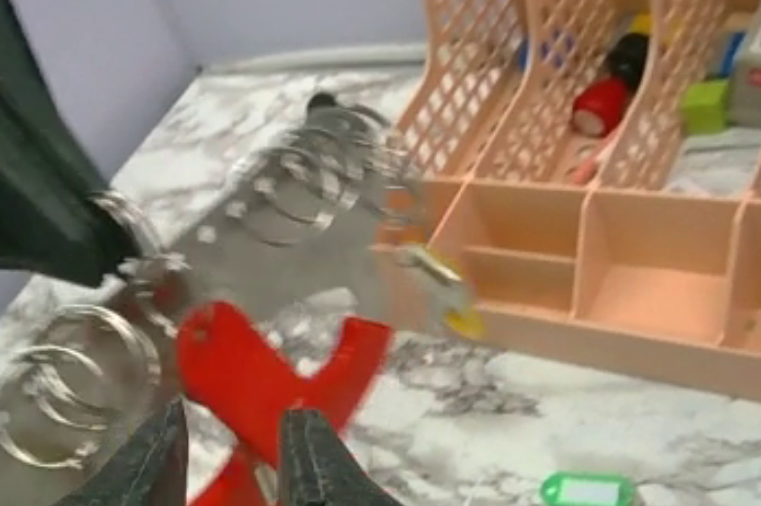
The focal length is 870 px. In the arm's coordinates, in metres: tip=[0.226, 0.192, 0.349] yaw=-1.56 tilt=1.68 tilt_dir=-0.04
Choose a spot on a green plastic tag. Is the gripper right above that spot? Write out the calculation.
Green plastic tag: pixel (586, 493)
Where the gripper would land: below the image
Gap right in the image ≈ 0.046 m
Gap up in the image ≈ 0.176 m
Image right, in the arm's axes = (cos(yaw), sin(yaw)) = (cos(-1.56), sin(-1.56)) = (0.011, -1.000)
Image up, in the arm's axes = (-sin(yaw), cos(yaw)) = (1.000, 0.011)
Move = gap right * image right + gap up * image up = 0.046 * (0.011, -1.000) + 0.176 * (1.000, 0.011) = (0.177, -0.044) m
Goal = tip + move = (0.226, 0.192) + (0.177, -0.044) = (0.403, 0.148) m
Distance to move = sqrt(0.177^2 + (-0.044)^2) = 0.182 m
Lined up (within 0.02 m)? 0.182 >= 0.02, so no
